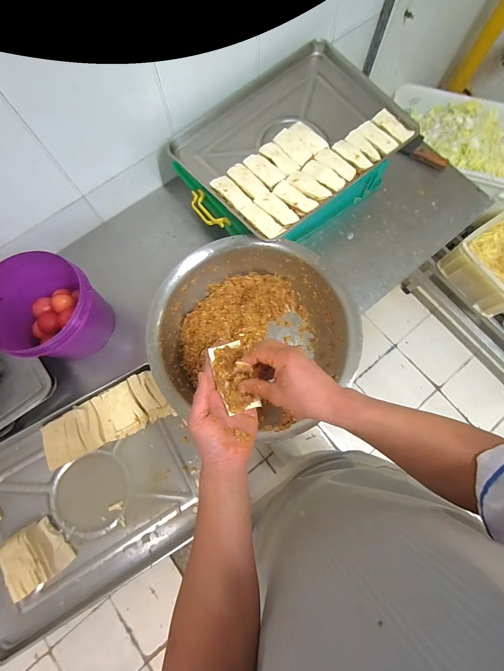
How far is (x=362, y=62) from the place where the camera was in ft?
3.367

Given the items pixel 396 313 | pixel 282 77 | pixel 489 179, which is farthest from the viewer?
pixel 396 313

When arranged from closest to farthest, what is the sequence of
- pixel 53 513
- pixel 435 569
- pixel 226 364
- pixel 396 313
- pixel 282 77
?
pixel 435 569
pixel 226 364
pixel 53 513
pixel 282 77
pixel 396 313

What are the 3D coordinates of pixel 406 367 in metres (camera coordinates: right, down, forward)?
(0.833, 0.174, 1.539)

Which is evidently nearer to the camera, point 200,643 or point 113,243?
point 200,643

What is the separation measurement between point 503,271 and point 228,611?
67.35 inches

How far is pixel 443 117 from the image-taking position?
1.325 metres

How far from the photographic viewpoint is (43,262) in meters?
0.719

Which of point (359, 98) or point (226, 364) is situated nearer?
point (226, 364)

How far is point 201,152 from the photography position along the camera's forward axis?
30.38 inches

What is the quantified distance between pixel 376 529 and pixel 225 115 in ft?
3.153

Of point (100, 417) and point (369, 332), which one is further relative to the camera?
point (369, 332)

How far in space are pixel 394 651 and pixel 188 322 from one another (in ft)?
2.132

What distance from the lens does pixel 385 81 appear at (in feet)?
3.953

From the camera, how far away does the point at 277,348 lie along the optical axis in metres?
0.398

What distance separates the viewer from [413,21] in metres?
1.049

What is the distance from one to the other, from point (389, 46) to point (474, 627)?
159.3cm

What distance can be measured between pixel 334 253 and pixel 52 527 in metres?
1.006

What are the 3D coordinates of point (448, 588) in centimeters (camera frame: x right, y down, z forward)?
(14.8, 19.1, 21.5)

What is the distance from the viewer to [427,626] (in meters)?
0.203

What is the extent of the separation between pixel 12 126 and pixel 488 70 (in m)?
2.084

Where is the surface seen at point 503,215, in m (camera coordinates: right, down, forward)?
(1.196, -0.574, 1.360)

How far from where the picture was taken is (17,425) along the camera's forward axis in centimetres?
69.8
